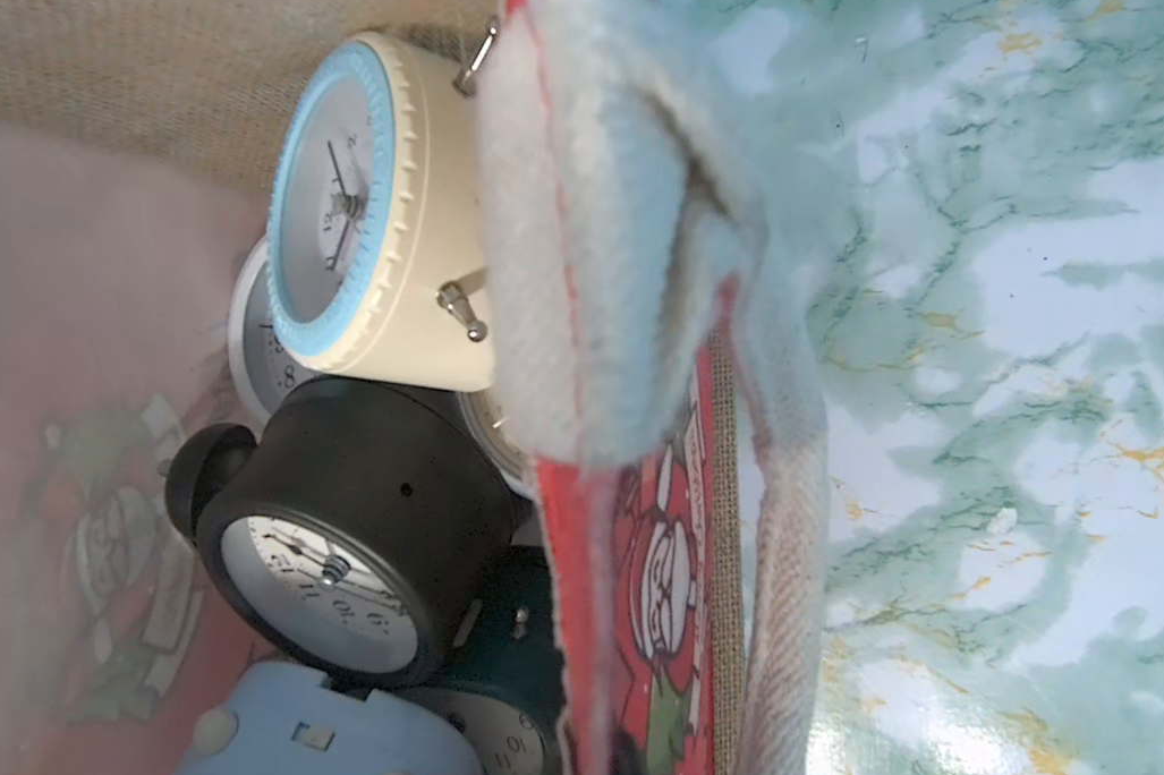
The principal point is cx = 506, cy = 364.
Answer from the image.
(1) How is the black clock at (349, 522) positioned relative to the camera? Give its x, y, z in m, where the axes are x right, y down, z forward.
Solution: [-0.054, 0.043, 0.209]
